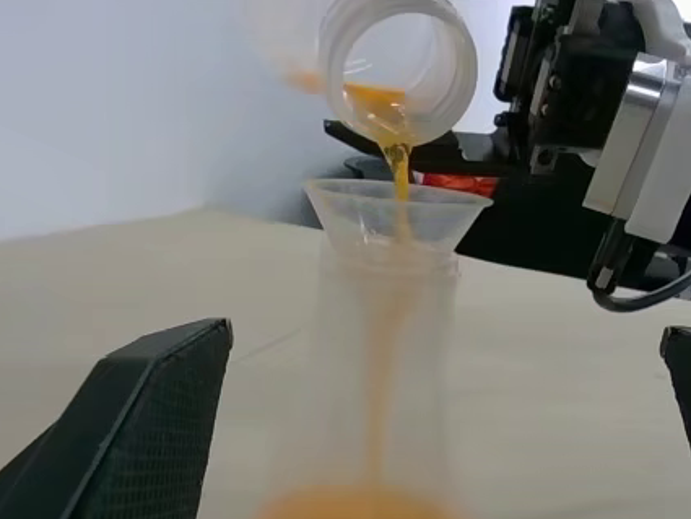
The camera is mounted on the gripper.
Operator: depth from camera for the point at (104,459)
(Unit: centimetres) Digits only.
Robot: 6.2
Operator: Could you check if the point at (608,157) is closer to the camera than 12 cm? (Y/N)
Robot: N
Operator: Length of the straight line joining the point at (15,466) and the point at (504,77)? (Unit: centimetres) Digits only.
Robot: 22.4
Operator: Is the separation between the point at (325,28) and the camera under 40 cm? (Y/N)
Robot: Y
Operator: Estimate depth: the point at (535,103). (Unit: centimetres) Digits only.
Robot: 22.0
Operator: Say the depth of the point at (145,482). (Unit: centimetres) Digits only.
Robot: 6.9
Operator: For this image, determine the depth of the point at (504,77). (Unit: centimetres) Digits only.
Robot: 24.7
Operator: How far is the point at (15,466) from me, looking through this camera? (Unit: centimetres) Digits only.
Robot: 6.4
